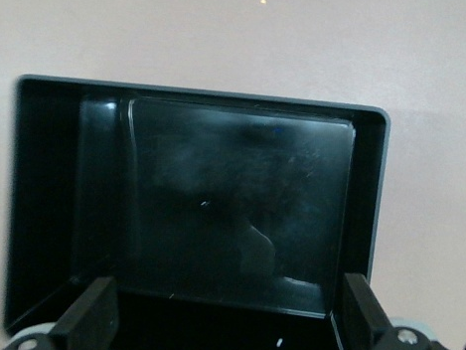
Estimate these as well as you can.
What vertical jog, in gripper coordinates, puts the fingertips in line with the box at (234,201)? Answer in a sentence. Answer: Move 3.4 cm down.
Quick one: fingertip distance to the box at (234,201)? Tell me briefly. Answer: Distance from the fingertips to the box at (234,201): 25.4 cm.
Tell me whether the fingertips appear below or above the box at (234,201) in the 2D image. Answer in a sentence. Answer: In the 2D image, the fingertips are below the box at (234,201).
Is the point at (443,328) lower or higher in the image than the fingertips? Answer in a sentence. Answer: The point at (443,328) is lower in the image.
